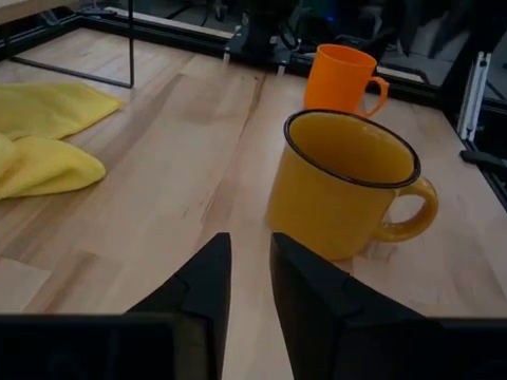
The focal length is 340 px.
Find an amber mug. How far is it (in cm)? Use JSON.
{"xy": [341, 181], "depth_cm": 24.8}
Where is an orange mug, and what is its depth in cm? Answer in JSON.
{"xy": [343, 67], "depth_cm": 47.2}
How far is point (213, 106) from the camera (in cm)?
51.2
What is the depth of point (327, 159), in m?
0.338
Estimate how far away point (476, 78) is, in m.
0.564
